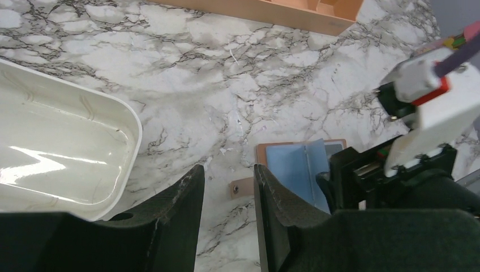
- Which way is the white oblong plastic tray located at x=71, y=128 from the fingertips, left or right, and how far? Roughly is fine.
- left 17 centimetres
- Going 5 centimetres along the direction the fingers point: short of the white oblong plastic tray still? Return a boolean.
- true
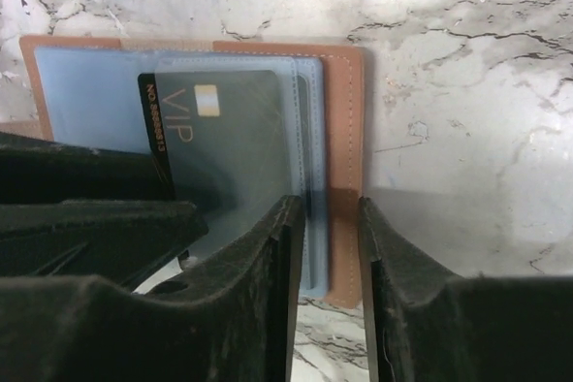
- Which way is the black VIP card located at x=216, y=131 from the fingertips, left or right, and how far? Roughly is fine.
- left 4 centimetres
- Going 5.1 centimetres along the direction the fingers point: short of the brown card holder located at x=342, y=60 still? Return a boolean.
- false
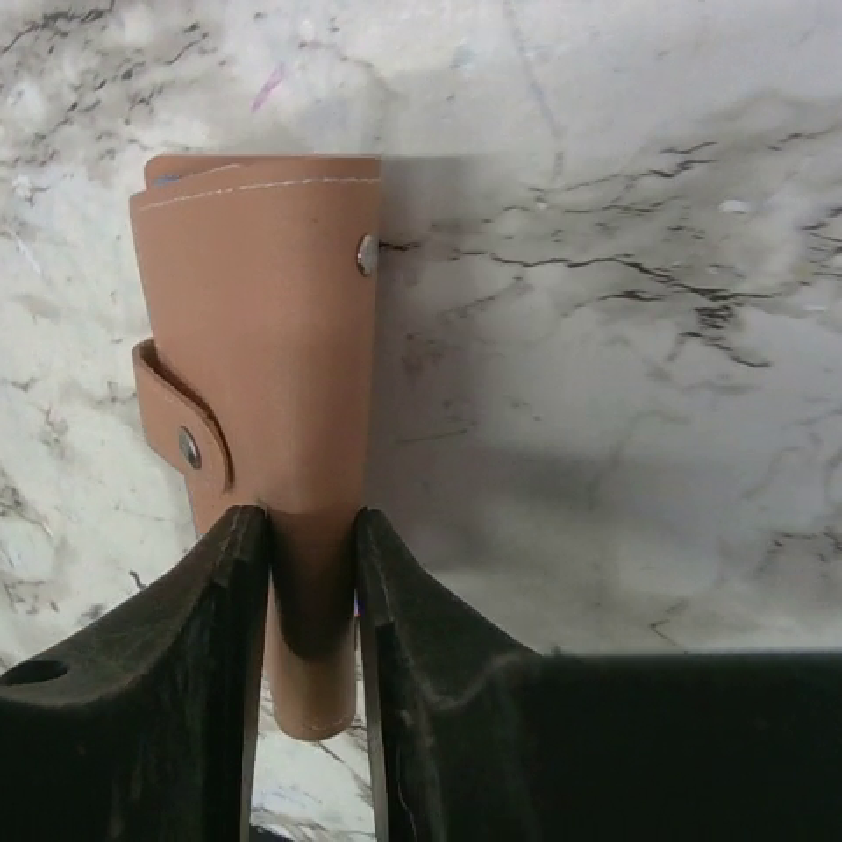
- Which way is the small metal snap located at x=186, y=437 from the fingertips, left or right, and how far? Roughly is fine.
- left 3 centimetres
- Going 5 centimetres along the direction the fingers point: short of the small metal snap located at x=186, y=437 still? Return a boolean.
- false
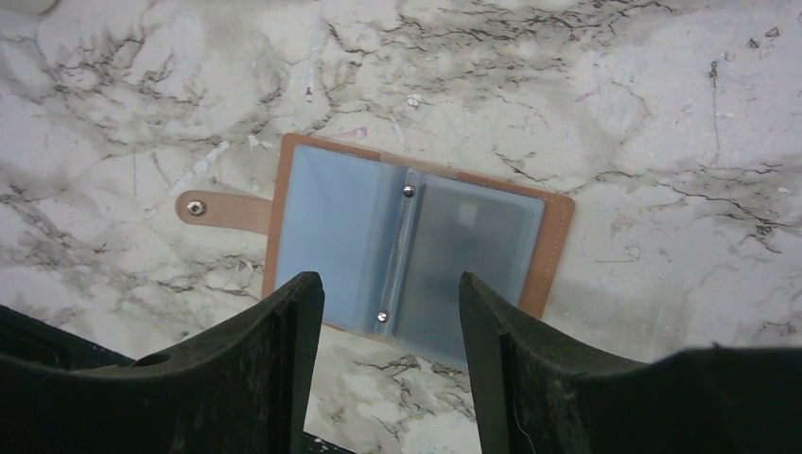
- Which way is the brown card holder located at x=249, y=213 from the fingertips, left or right, and how far? Roughly is fine.
- left 9 centimetres
- Going 6 centimetres along the direction the fingers point: short of the brown card holder still? Return a boolean.
- true
